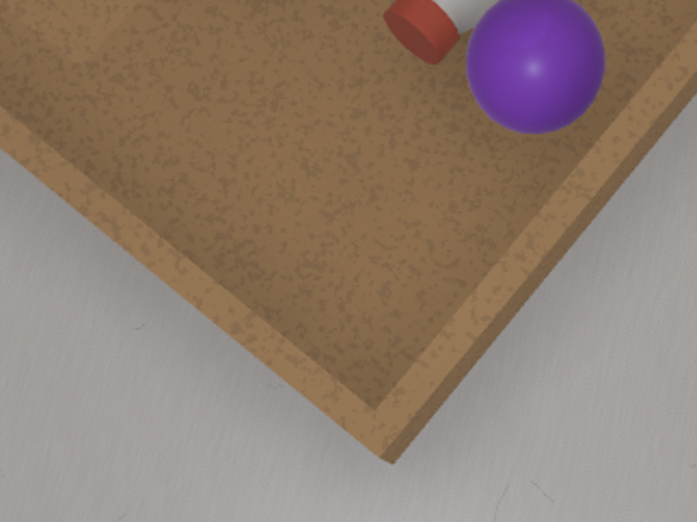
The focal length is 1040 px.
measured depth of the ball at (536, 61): 0.399 meters
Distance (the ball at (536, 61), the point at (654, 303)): 0.114 meters
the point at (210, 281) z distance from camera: 0.374 meters
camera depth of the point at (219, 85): 0.468 meters
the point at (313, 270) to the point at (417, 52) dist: 0.102 meters
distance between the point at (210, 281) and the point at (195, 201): 0.091 meters
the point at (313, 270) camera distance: 0.446 meters
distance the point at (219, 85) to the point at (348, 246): 0.091 meters
